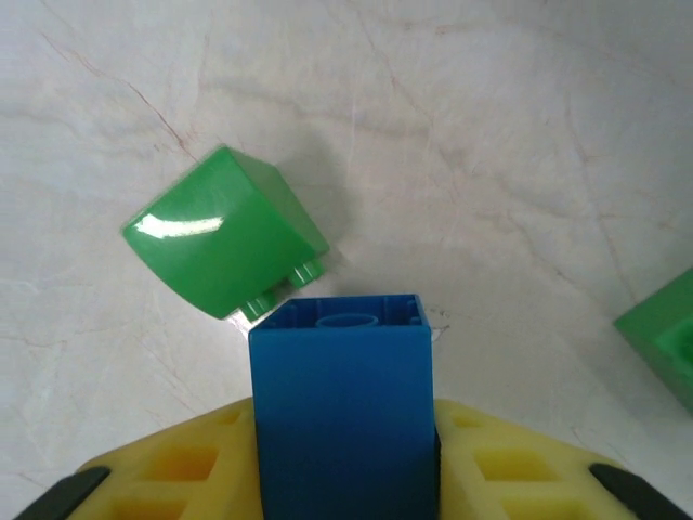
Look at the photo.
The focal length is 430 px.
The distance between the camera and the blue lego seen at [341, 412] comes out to 73 mm.
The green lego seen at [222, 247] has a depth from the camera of 96 mm.
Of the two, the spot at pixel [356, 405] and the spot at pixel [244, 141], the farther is the spot at pixel [244, 141].
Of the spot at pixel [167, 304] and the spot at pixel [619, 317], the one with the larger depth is the spot at pixel [167, 304].
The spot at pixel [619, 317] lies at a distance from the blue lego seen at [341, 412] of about 77 mm.
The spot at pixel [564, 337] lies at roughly 108 mm from the camera.
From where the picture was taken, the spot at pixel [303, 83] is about 116 mm away.
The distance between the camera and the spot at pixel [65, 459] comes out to 141 mm.
